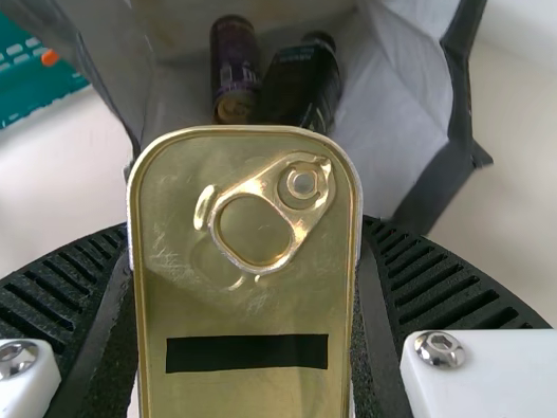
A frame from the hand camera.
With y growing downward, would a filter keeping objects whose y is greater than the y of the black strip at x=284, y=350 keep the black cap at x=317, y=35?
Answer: No
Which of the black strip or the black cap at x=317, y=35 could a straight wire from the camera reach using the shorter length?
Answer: The black strip
